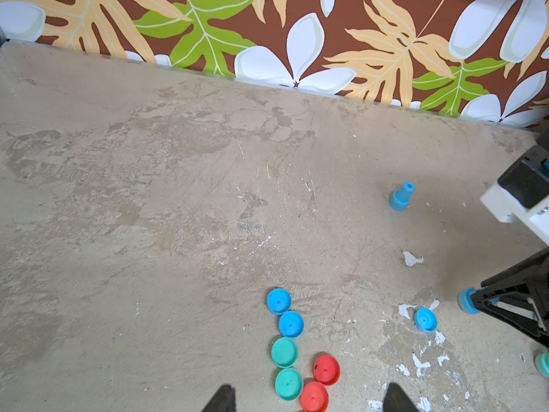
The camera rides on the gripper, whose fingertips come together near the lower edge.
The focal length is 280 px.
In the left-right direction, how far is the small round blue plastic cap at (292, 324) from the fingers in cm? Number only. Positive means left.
2
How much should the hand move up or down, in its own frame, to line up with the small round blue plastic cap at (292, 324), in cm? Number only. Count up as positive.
-12
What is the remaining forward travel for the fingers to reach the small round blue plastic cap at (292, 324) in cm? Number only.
16
